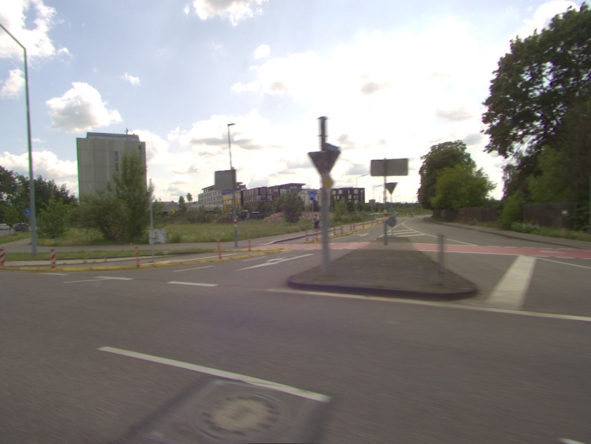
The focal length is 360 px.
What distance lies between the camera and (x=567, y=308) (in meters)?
6.30

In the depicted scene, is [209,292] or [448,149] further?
[448,149]

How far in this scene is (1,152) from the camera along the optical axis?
136ft

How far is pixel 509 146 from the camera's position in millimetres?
38710

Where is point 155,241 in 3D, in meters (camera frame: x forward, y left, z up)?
(24.12, 9.52, -1.26)

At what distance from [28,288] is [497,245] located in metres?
19.3

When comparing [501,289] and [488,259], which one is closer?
[501,289]

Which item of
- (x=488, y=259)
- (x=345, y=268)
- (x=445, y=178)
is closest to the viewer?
(x=345, y=268)

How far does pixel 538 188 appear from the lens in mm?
28448

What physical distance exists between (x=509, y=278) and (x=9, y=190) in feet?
162

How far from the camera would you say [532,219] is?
27450 millimetres

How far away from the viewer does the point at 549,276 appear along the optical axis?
9.54 meters

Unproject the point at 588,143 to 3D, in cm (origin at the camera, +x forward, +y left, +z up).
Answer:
(2172, -1676, 428)

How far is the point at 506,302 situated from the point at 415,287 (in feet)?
5.11

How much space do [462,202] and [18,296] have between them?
5591cm

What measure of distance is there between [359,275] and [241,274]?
340 centimetres

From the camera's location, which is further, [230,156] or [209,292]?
[230,156]

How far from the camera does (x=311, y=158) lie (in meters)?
8.83

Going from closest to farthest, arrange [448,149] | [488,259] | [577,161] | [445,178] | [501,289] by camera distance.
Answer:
[501,289] → [488,259] → [577,161] → [445,178] → [448,149]

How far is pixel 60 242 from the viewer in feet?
81.3

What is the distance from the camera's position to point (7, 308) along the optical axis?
6.29 metres

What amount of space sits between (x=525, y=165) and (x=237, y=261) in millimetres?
43190

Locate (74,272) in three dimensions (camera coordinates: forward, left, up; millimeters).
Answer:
(11367, 7177, -1559)
